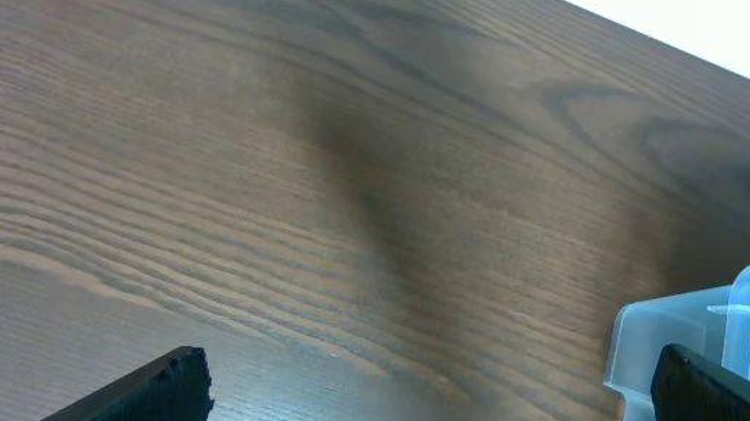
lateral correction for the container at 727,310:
Right
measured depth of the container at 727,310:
9.5 inches
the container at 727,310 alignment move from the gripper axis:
6.3 inches right and 3.3 inches down
